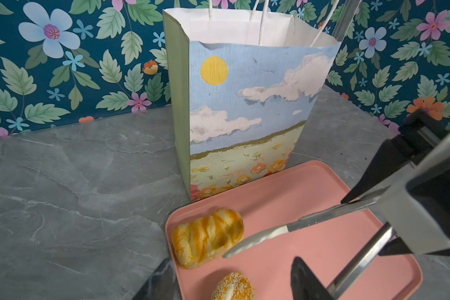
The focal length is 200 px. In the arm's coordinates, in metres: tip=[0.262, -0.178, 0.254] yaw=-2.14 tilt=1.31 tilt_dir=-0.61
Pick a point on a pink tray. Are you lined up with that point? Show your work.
Pink tray: at (299, 191)
Spot straight below the gripper: below the image
Error right in the image ≈ 0.174 m
Error up in the image ≈ 0.231 m
Image right, in the arm's axes = (cos(yaw), sin(yaw)) = (cos(-2.14), sin(-2.14)) = (-0.539, -0.842)
Image up, in the arm's axes = (-sin(yaw), cos(yaw)) = (0.842, -0.539)
Move = error right × image right + error up × image up = 0.174 × (-0.539, -0.842) + 0.231 × (0.842, -0.539) = (0.101, -0.271) m
Target = tip + move = (0.262, -0.178) + (0.101, -0.271) = (0.363, -0.449) m
Length of the move = √(0.101² + (-0.271)²) = 0.289 m
Lined up (within 0.02 m)? 0.289 ≥ 0.02, so no
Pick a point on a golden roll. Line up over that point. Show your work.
Golden roll: at (204, 238)
Spot straight below the gripper: below the image
Error right in the image ≈ -0.016 m
Error up in the image ≈ 0.108 m
Image right, in the arm's axes = (cos(yaw), sin(yaw)) = (cos(-2.14), sin(-2.14)) = (-0.539, -0.842)
Image up, in the arm's axes = (-sin(yaw), cos(yaw)) = (0.842, -0.539)
Move = error right × image right + error up × image up = -0.016 × (-0.539, -0.842) + 0.108 × (0.842, -0.539) = (0.100, -0.045) m
Target = tip + move = (0.262, -0.178) + (0.100, -0.045) = (0.362, -0.223) m
Length of the move = √(0.100² + (-0.045)²) = 0.110 m
Lined up already (within 0.02 m)? 0.110 ≥ 0.02, so no
